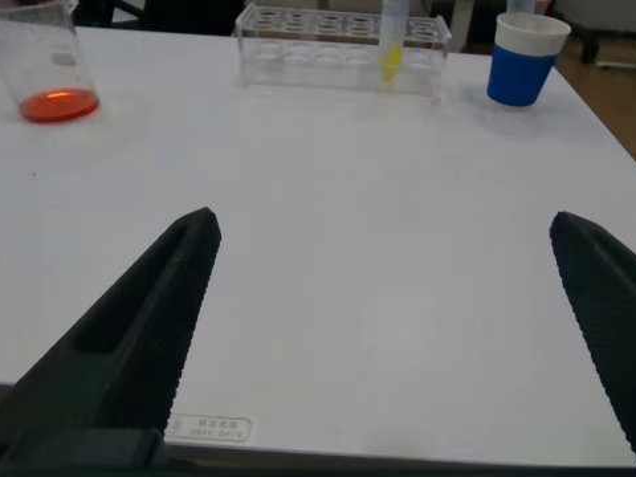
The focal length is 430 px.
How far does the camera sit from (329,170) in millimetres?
397

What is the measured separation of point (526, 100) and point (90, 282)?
47.4 cm

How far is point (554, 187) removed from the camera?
1.247 ft

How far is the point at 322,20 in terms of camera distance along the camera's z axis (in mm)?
504

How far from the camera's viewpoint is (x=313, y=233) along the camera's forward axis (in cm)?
33.2

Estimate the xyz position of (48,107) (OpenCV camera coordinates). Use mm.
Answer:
(-261, -127, 438)

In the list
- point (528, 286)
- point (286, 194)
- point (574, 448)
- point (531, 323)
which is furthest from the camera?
point (286, 194)

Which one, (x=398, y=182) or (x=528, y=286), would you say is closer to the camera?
(x=528, y=286)

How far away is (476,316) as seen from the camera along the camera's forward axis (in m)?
0.274

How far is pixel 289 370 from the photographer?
0.810ft

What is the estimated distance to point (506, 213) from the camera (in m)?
0.351

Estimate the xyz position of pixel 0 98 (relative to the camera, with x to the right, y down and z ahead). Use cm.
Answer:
(-34.0, -15.0, 48.9)

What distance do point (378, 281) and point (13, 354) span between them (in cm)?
22.1

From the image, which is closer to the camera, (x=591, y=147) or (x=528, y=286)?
(x=528, y=286)

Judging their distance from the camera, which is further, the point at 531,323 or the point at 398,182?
the point at 398,182

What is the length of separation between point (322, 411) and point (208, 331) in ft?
0.283

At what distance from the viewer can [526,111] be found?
0.486 m

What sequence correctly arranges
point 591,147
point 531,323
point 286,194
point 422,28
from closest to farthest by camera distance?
point 531,323 → point 286,194 → point 591,147 → point 422,28

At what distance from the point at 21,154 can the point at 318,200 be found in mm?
277

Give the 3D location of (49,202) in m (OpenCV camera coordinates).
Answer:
(-0.213, -0.029, 0.359)

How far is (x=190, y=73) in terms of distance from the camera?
0.549 meters

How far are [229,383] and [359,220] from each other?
162 millimetres

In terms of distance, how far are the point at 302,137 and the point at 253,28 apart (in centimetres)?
14.4
